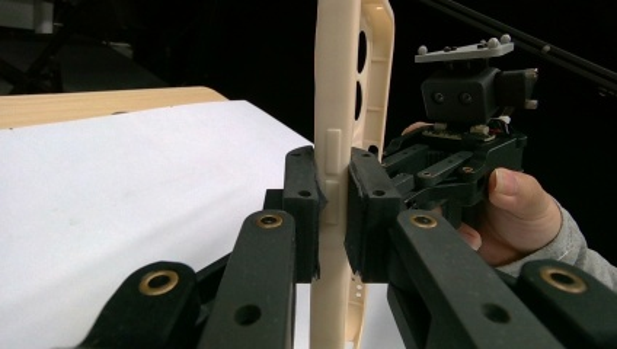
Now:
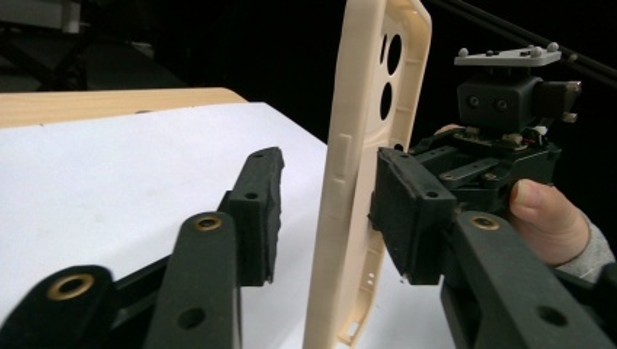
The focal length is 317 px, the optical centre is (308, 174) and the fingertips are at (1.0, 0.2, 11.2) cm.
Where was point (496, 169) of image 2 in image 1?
[471, 162]
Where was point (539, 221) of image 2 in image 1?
[517, 208]
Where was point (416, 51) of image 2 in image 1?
[381, 49]
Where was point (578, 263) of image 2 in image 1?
[554, 247]
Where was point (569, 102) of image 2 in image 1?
[529, 89]
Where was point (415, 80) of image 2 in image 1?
[383, 79]
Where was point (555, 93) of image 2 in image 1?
[515, 82]
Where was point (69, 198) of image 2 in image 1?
[41, 202]
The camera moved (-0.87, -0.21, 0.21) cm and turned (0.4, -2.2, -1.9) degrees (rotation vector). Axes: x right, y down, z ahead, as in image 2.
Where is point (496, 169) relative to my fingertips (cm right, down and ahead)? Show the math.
Same point in image 1: (471, 162)
Lens distortion: small
Corrected for the turn = (471, 162) rotated by (-0.4, 2.2, 1.9) degrees = (487, 170)
Disparity in x = 487 - 496 = -9 px, too small to triangulate
Estimated depth ≈ 18.4 cm
Right of the camera ≈ 11.1 cm
Down from the camera ≈ -0.3 cm
Offset = (right, down, depth) - fingertips = (11.1, -0.3, 18.4) - (1.0, 0.2, 11.2) = (10.1, -0.5, 7.2) cm
If I closed now, would that point be between the fingertips? no
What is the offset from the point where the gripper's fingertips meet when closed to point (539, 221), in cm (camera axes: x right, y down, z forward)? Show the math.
Same point in image 1: (517, 208)
Lens distortion: small
Corrected for the turn = (517, 208) rotated by (-0.4, 2.2, 1.9) degrees = (534, 218)
Disparity in x = 534 - 539 = -5 px, too small to triangulate
Estimated depth ≈ 19.2 cm
Right of the camera ≈ 14.2 cm
Down from the camera ≈ 2.9 cm
Offset = (right, down, depth) - fingertips = (14.2, 2.9, 19.2) - (1.0, 0.2, 11.2) = (13.2, 2.7, 8.0) cm
If I closed now, would that point be between the fingertips? no
